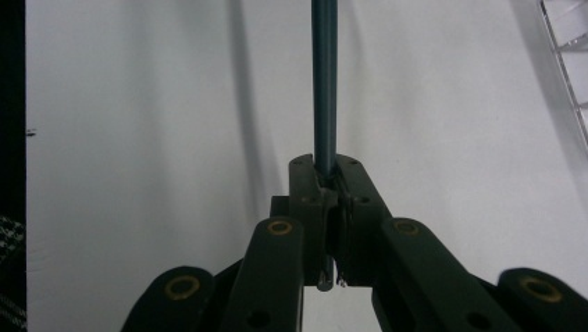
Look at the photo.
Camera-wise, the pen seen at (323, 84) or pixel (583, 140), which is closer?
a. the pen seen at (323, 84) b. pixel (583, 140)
a

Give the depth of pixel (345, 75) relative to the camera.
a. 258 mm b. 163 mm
b

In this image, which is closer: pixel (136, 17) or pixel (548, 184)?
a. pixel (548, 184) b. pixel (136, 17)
b

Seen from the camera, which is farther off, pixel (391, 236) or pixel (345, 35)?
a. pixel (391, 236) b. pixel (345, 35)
b

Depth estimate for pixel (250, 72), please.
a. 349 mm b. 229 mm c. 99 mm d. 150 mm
d

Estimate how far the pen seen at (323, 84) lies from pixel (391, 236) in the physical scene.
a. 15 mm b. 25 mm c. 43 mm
c

